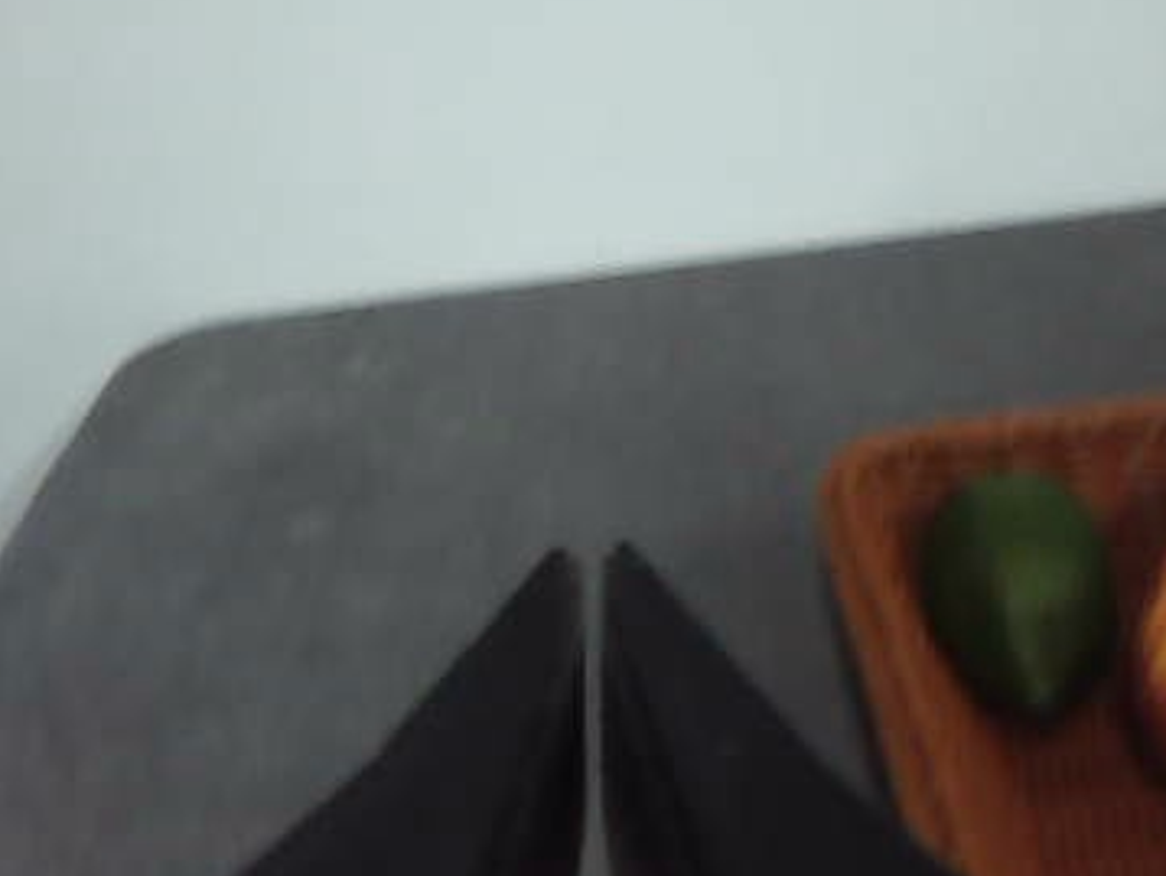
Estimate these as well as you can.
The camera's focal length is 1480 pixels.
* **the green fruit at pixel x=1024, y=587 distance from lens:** 0.425 metres.
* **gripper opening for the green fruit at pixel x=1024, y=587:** 0.053 metres.
